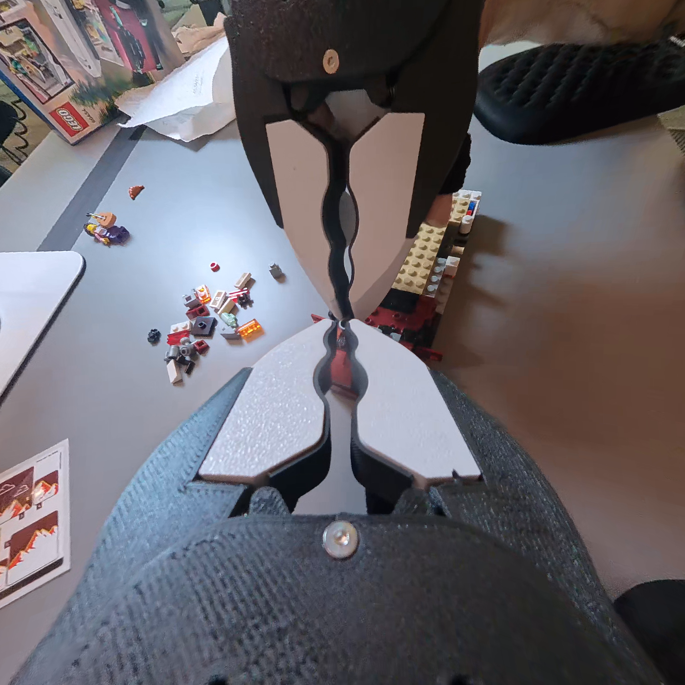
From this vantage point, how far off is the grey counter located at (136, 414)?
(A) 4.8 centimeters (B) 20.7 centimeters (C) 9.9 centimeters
B
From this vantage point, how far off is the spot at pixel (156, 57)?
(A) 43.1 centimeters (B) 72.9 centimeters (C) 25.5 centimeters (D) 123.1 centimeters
A
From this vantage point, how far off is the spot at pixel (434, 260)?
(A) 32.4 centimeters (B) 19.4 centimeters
B
